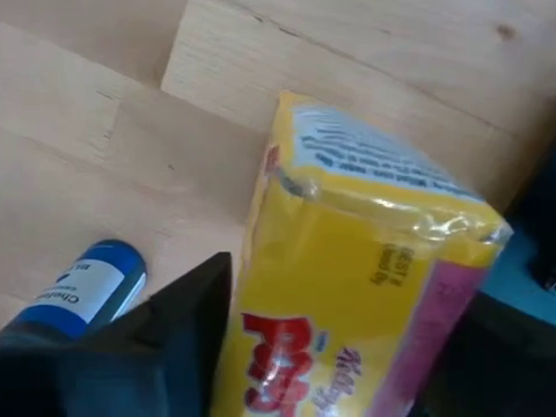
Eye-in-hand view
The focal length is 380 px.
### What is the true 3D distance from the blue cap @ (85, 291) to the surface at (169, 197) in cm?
5.9 cm.

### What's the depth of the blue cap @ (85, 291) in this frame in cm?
15.7 cm.

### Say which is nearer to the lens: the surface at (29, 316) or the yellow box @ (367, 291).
The yellow box @ (367, 291).

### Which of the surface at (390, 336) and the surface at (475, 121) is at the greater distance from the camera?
The surface at (475, 121).

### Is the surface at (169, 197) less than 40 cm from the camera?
Yes.

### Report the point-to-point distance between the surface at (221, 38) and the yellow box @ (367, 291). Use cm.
14.2 cm.

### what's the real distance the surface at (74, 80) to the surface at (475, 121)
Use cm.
18.7 cm.

